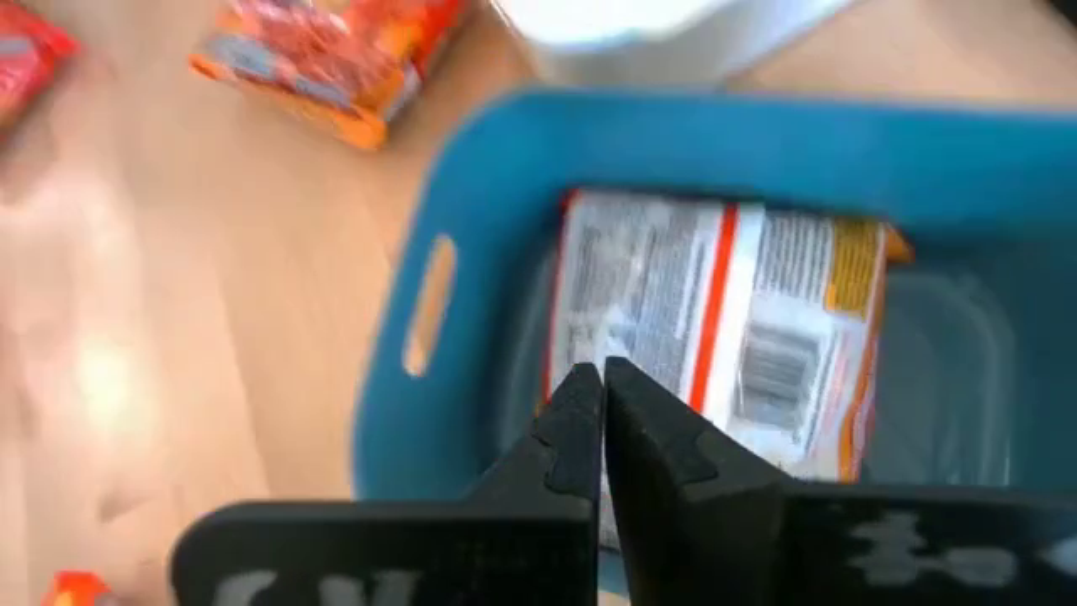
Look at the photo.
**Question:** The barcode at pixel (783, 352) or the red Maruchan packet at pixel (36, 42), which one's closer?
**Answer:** barcode

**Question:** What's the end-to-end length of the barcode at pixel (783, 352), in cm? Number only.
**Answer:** 3.1

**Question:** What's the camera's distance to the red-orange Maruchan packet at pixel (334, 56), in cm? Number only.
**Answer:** 25.5

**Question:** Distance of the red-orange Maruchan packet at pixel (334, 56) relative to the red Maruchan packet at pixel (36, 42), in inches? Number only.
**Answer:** 9.7

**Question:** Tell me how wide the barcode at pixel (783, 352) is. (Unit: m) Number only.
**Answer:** 0.022

